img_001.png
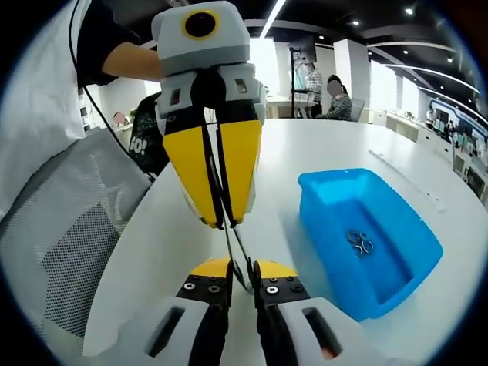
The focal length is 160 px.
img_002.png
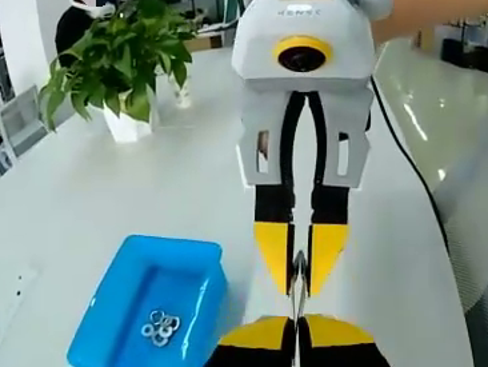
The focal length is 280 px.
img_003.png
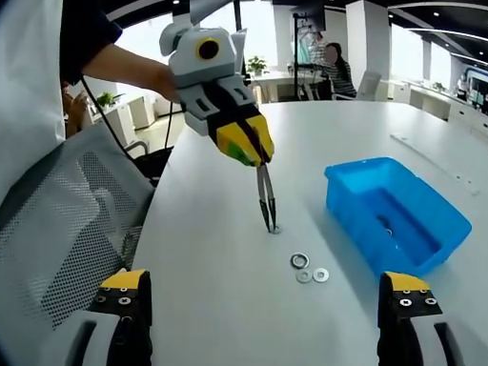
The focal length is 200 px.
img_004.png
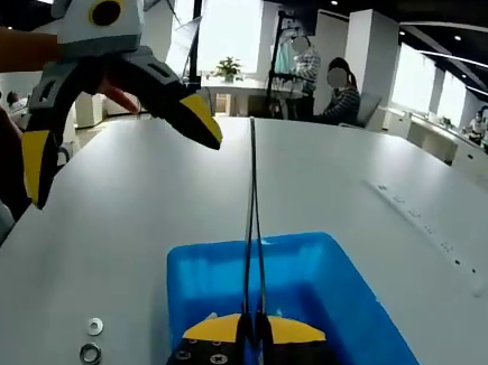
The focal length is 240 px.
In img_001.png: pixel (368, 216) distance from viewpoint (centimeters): 17
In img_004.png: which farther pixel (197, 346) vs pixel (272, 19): pixel (272, 19)
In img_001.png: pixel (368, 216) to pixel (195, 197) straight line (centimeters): 23
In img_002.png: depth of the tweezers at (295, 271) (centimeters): 16
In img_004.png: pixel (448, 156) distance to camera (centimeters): 233
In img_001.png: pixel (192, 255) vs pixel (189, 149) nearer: pixel (189, 149)
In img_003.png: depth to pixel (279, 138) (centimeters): 46
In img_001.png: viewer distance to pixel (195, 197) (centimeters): 6
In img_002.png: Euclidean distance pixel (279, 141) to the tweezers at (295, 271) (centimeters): 8
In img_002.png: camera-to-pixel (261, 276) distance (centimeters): 30
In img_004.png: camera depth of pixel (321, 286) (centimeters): 17
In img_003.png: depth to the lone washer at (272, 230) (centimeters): 23
